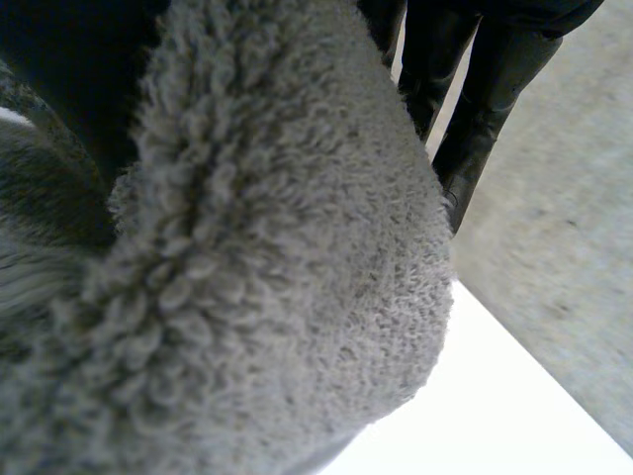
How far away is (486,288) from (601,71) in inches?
13.17

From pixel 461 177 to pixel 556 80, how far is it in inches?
22.24

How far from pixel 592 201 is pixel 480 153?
1.715 feet

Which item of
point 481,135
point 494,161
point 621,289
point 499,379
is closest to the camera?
point 481,135

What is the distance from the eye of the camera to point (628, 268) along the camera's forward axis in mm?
498

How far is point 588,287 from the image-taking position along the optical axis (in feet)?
1.705

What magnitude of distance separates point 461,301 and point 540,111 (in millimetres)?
303

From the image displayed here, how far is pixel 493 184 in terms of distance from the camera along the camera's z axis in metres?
0.588

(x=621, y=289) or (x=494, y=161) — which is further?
(x=494, y=161)

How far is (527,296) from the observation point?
557 millimetres

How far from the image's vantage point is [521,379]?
0.410 meters

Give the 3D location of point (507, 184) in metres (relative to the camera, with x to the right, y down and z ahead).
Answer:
(0.290, -0.074, 0.577)

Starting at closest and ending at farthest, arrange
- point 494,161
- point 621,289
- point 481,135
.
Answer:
point 481,135, point 621,289, point 494,161

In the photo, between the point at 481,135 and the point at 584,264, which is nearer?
the point at 481,135

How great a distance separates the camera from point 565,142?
541mm

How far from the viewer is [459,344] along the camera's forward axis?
35.6 cm

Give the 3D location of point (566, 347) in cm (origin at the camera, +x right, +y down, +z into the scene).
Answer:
(34.8, 15.6, 53.0)

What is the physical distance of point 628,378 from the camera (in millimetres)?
494

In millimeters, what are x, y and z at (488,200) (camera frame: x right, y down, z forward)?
(266, -51, 590)

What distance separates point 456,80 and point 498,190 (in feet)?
0.618

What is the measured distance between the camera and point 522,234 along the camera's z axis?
56.4 centimetres

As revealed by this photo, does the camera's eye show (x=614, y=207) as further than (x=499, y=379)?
Yes

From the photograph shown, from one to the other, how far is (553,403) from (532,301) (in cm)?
16.5
